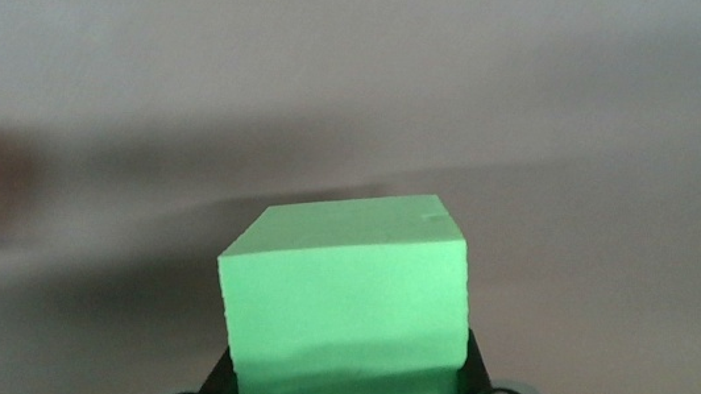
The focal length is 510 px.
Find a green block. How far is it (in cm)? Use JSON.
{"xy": [347, 291], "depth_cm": 11.8}
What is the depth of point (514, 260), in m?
0.262
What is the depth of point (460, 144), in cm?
24.7
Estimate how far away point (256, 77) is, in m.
0.235
